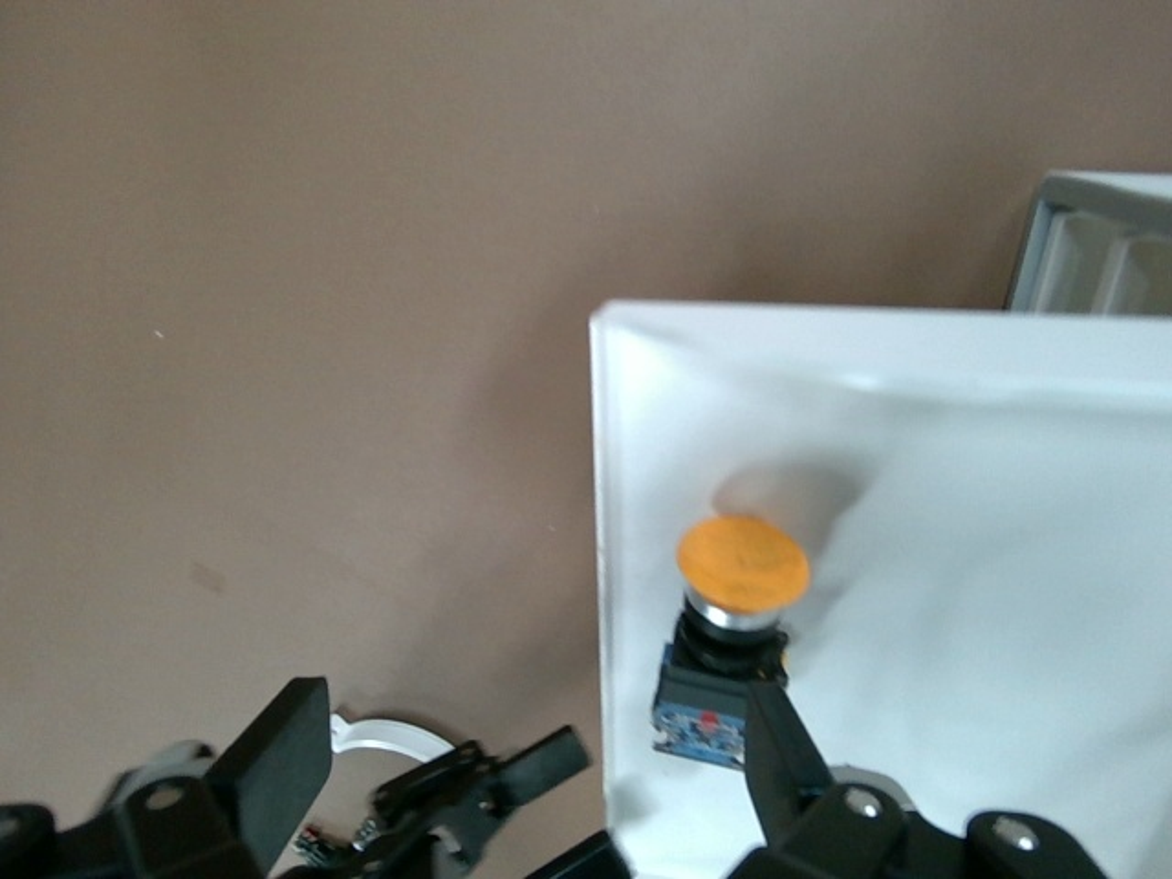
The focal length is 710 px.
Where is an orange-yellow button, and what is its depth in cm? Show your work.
Pixel: (742, 563)
Edges: (678, 565), (808, 565)
Size in the image = 808 − 678 = 130 px
Actual size ≈ 3.6 cm
Distance from the camera = focal length × actual size / size in the image = 710 × 3.6 / 130 = 19.7 cm
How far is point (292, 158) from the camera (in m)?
0.422
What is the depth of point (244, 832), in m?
0.113
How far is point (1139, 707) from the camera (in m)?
0.210
